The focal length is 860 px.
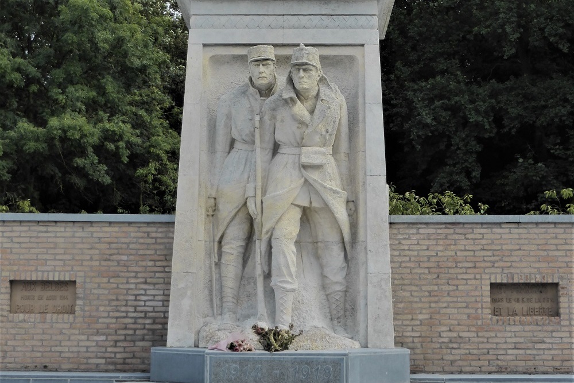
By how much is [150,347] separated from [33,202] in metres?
8.59

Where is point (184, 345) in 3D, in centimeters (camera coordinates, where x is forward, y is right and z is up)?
(930, -111, -167)

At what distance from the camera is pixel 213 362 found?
8133mm

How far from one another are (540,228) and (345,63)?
3.38m

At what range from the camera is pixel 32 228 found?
11.0 meters

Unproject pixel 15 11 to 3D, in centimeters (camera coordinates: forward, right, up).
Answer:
(1880, -593, 392)

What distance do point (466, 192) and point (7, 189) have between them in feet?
32.3

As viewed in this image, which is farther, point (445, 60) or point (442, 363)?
point (445, 60)

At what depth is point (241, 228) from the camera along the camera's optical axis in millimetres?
9648

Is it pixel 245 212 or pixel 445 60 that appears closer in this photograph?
pixel 245 212

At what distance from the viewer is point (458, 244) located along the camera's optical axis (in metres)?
11.0

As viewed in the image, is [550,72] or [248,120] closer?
[248,120]

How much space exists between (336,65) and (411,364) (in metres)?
3.83

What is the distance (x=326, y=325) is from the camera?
31.1ft

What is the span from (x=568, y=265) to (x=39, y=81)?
1227 centimetres

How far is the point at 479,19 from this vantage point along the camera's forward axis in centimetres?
1945

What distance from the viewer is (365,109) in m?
9.67

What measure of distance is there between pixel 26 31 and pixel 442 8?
9482mm

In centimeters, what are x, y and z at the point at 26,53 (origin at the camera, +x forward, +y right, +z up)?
(1902, -575, 306)

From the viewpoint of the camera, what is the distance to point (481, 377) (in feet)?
33.9

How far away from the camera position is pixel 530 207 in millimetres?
18344
